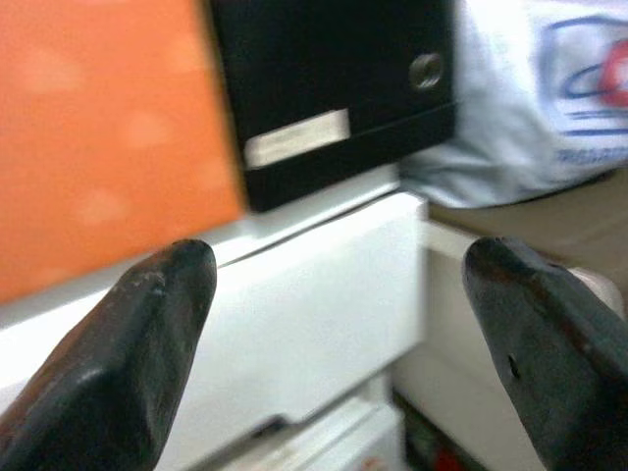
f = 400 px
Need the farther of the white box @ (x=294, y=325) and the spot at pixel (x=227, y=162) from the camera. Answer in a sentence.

Of the white box @ (x=294, y=325) and the spot at pixel (x=227, y=162), the one farther from the camera is the white box @ (x=294, y=325).

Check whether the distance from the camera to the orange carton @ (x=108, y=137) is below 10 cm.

no

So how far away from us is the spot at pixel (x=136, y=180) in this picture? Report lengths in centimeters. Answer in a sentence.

The depth of the spot at pixel (x=136, y=180) is 22.1 cm.

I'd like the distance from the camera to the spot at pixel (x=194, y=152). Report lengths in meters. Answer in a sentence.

The distance from the camera to the spot at pixel (x=194, y=152) is 0.234 m.

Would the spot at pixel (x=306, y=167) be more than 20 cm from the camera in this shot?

yes

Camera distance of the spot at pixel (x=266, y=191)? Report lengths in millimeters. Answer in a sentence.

Measured from the camera, the spot at pixel (x=266, y=191) is 265 mm away.

